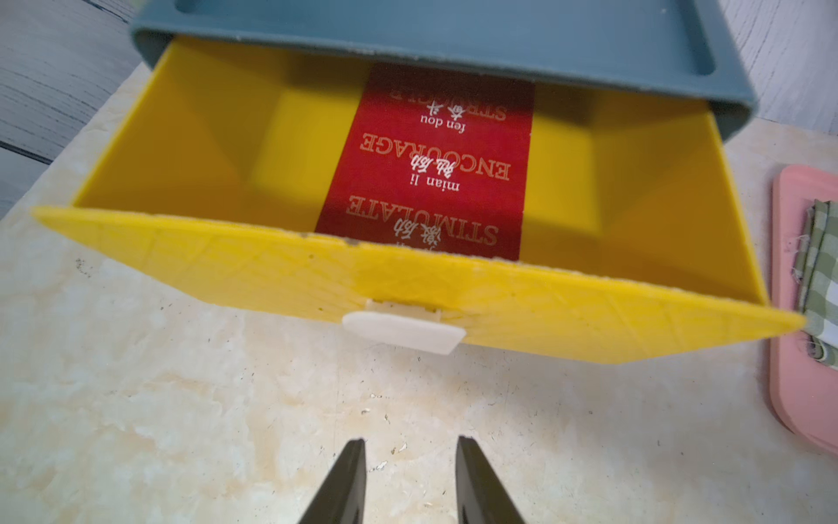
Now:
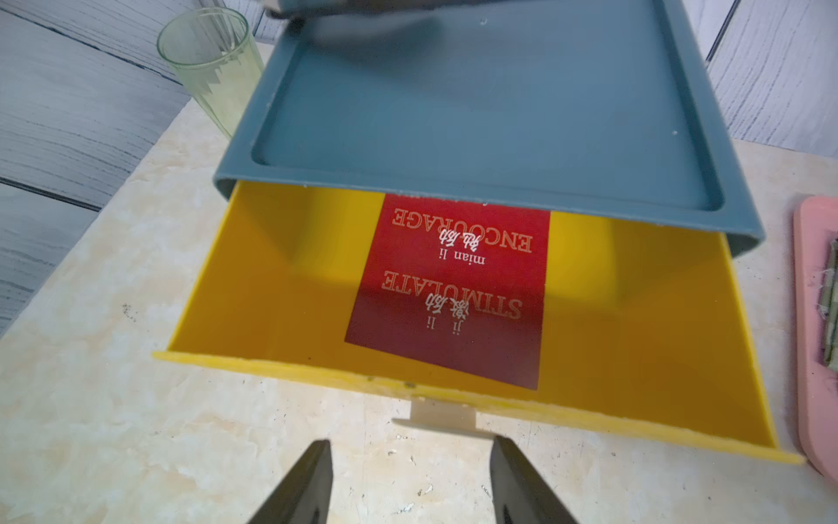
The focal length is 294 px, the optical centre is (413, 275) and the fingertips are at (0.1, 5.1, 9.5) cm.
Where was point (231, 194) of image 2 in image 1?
[158, 59]
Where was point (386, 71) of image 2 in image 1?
out of view
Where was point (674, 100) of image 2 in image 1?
out of view
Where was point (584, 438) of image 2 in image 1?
[562, 396]
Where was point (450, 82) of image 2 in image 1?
out of view
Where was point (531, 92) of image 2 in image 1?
out of view
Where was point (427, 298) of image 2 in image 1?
[396, 224]
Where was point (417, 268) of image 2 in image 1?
[386, 193]
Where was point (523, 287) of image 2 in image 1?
[500, 213]
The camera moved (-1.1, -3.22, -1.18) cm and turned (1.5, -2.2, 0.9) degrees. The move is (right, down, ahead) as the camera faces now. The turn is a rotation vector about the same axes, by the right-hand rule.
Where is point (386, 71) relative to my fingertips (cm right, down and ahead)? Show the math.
In image 1: out of view, so can't triangulate
Estimated depth ≈ 13.1 cm
Right of the camera ≈ -1.2 cm
Down from the camera ≈ -8.5 cm
Offset = (right, down, depth) - fingertips = (-1.2, -8.5, 13.1) - (0.1, 5.1, 9.5) = (-1.3, -13.6, 3.6) cm
Would the fingertips close on that exact spot? no
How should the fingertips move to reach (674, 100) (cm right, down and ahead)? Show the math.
In image 1: out of view, so can't triangulate
Estimated depth ≈ 12.0 cm
Right of the camera ≈ 10.7 cm
Down from the camera ≈ -6.7 cm
Offset = (right, down, depth) - fingertips = (10.7, -6.7, 12.0) - (0.1, 5.1, 9.5) = (10.6, -11.8, 2.5) cm
Would the fingertips close on that exact spot? no
